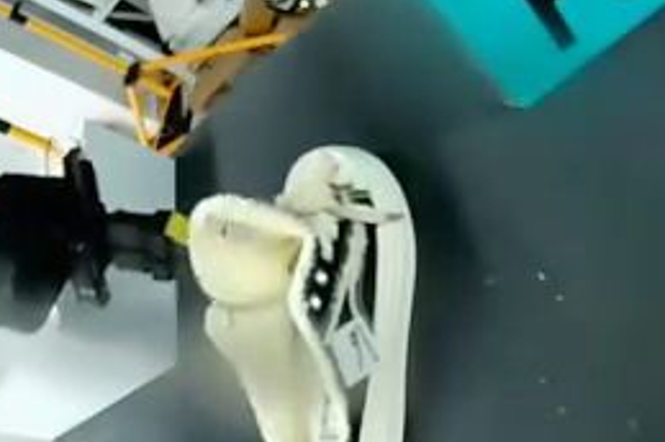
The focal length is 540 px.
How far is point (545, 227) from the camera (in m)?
0.32
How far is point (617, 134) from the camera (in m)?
0.29
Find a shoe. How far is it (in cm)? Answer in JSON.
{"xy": [322, 332], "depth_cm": 32.7}
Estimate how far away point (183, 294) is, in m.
0.59
